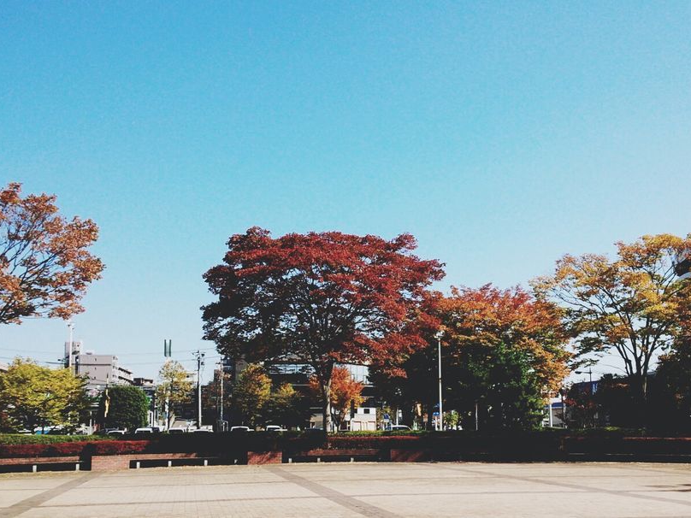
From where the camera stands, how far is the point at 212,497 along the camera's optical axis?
721 inches

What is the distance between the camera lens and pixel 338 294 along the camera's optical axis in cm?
3006

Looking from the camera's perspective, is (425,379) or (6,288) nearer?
(6,288)

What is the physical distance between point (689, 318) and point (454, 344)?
12.9 m

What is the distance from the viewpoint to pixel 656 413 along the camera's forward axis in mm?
45196

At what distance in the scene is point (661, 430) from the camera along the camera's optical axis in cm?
3646

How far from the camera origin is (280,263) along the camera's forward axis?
3000 centimetres

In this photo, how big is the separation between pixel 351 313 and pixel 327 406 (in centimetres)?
462

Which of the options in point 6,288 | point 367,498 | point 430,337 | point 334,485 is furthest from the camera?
point 430,337

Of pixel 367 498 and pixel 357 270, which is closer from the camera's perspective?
pixel 367 498

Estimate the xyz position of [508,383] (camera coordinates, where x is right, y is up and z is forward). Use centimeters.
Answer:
(862, -658, 3976)

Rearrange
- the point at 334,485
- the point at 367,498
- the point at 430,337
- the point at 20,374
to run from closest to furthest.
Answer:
the point at 367,498
the point at 334,485
the point at 430,337
the point at 20,374

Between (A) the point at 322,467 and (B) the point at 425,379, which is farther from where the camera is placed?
(B) the point at 425,379

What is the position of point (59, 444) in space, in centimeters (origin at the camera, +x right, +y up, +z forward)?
(-1056, -688, 2855)

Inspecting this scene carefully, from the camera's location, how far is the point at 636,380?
107 feet

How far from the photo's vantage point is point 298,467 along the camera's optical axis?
29794 millimetres

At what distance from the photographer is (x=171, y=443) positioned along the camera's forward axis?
31.3 metres

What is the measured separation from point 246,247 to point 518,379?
16.9m

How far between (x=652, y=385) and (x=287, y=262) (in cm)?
2864

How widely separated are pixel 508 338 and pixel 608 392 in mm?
15492

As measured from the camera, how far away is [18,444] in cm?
2828

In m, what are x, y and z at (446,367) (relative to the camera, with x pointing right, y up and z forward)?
(5.61, -5.98, 41.67)

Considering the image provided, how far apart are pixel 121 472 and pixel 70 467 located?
224cm
